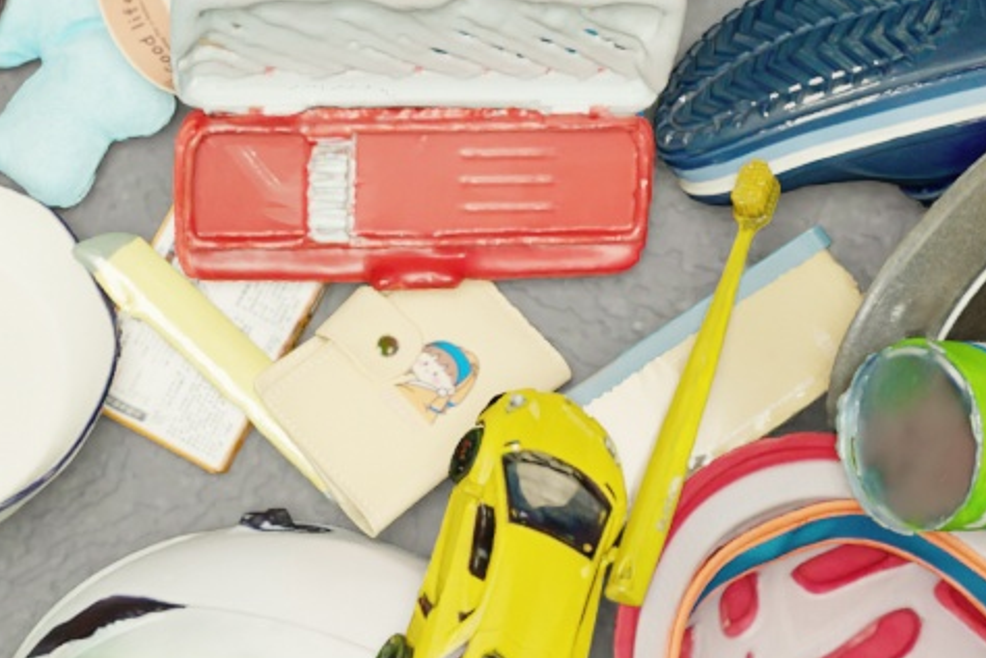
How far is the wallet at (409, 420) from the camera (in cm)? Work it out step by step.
Edges: (302, 469), (510, 302)
Physical size across the line of sight ~ 11.2 cm
Size in the image = sqrt((510 - 302)**2 + (469 - 302)**2) = 267 px
Focal length ~ 1900 px
Depth = focal length * physical size / size in the image = 1900 * 11.2 / 267 = 79.7 cm
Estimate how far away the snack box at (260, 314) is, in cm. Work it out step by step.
Edges: (299, 282), (211, 472)
Physical size across the line of sight ~ 9.1 cm
Size in the image = sqrt((299 - 211)**2 + (472 - 282)**2) = 209 px
Depth = focal length * physical size / size in the image = 1900 * 9.1 / 209 = 82.7 cm
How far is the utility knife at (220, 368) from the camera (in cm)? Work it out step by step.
Edges: (75, 253), (336, 492)
Physical size across the line of sight ~ 14.8 cm
Size in the image = sqrt((336 - 75)**2 + (492 - 253)**2) = 354 px
Depth = focal length * physical size / size in the image = 1900 * 14.8 / 354 = 79.4 cm
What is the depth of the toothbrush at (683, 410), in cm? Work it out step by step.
Edges: (767, 162), (618, 605)
Physical size across the line of sight ~ 17.6 cm
Size in the image = sqrt((767 - 618)**2 + (605 - 162)**2) = 467 px
Depth = focal length * physical size / size in the image = 1900 * 17.6 / 467 = 71.6 cm
